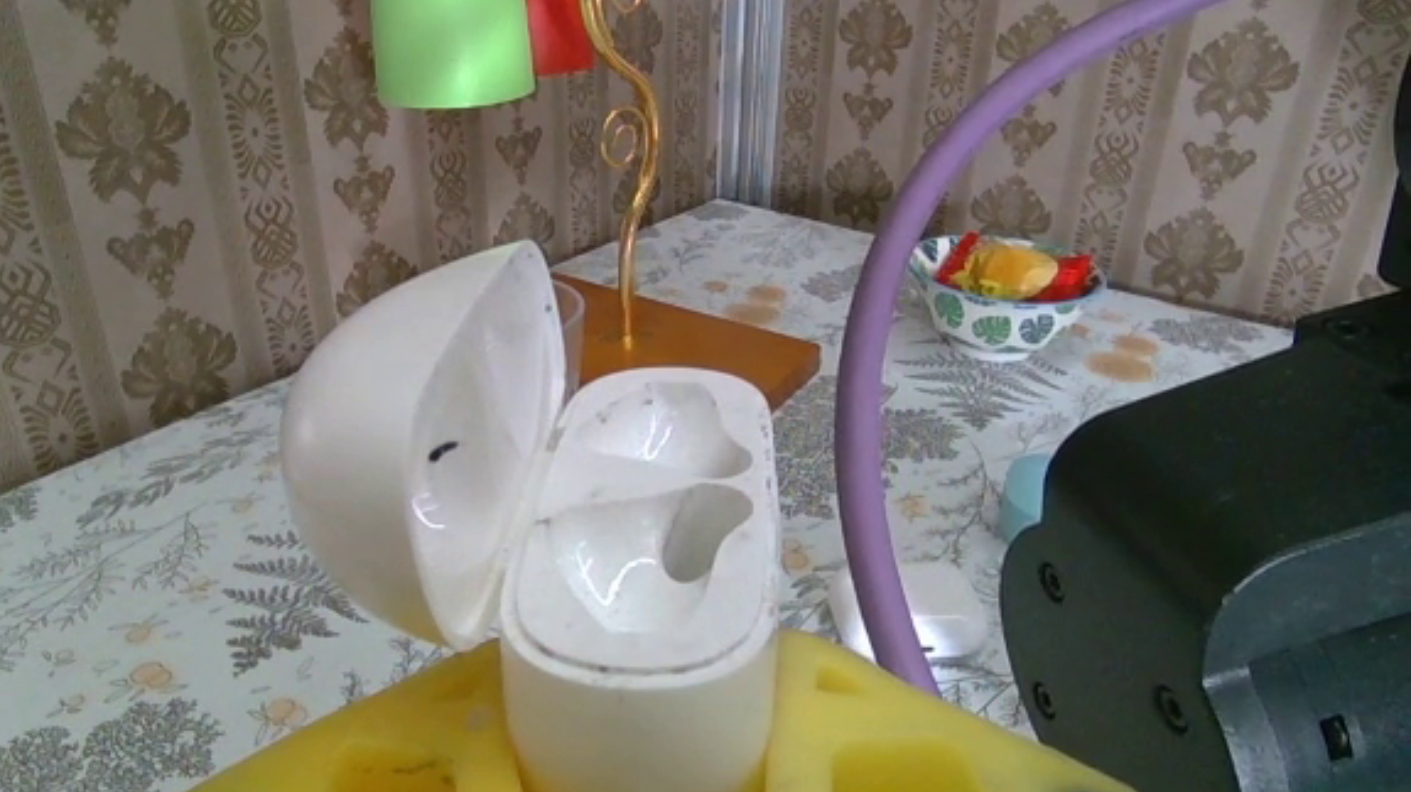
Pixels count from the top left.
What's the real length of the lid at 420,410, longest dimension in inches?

1.2 in

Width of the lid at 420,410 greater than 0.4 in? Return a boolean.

true

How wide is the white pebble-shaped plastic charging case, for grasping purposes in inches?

1.8 in

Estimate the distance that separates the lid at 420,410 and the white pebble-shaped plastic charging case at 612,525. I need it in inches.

0.8 in

